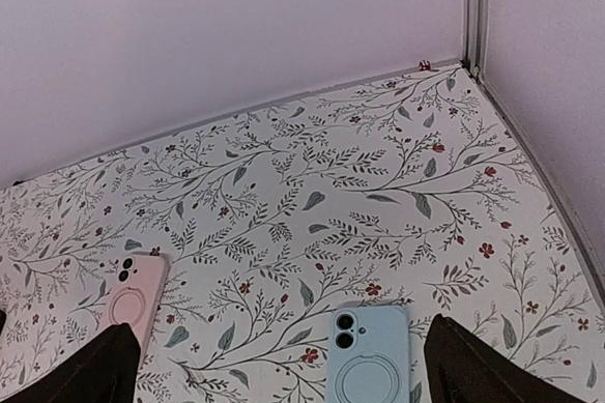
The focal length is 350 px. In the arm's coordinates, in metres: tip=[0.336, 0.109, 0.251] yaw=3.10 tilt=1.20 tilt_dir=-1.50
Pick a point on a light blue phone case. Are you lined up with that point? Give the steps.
Light blue phone case: at (369, 372)
Where the gripper would land if lowered straight down: (353, 397)
Error right in the picture ≈ 0.016 m
Error up in the picture ≈ 0.022 m
Picture right, in the arm's axes = (cos(yaw), sin(yaw)) = (cos(3.10), sin(3.10)) = (-0.999, 0.042)
Picture up, in the arm's axes = (-sin(yaw), cos(yaw)) = (-0.042, -0.999)
Move = error right · picture right + error up · picture up = 0.016 · (-0.999, 0.042) + 0.022 · (-0.042, -0.999) = (-0.017, -0.021) m
New position = tip + move = (0.336, 0.109) + (-0.017, -0.021) = (0.319, 0.088) m
Length of the move = √((-0.017)² + (-0.021)²) = 0.027 m
Lined up (within 0.02 m)? 0.027 ≥ 0.02, so no
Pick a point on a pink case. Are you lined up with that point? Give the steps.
Pink case: at (134, 299)
Where the gripper would land if lowered straight down: (353, 397)
Error right in the picture ≈ -0.246 m
Error up in the picture ≈ 0.118 m
Picture right, in the arm's axes = (cos(yaw), sin(yaw)) = (cos(3.10), sin(3.10)) = (-0.999, 0.042)
Picture up, in the arm's axes = (-sin(yaw), cos(yaw)) = (-0.042, -0.999)
Move = error right · picture right + error up · picture up = -0.246 · (-0.999, 0.042) + 0.118 · (-0.042, -0.999) = (0.241, -0.128) m
New position = tip + move = (0.336, 0.109) + (0.241, -0.128) = (0.577, -0.019) m
Length of the move = √(0.241² + (-0.128)²) = 0.273 m
Lined up (within 0.02 m)? 0.273 ≥ 0.02, so no
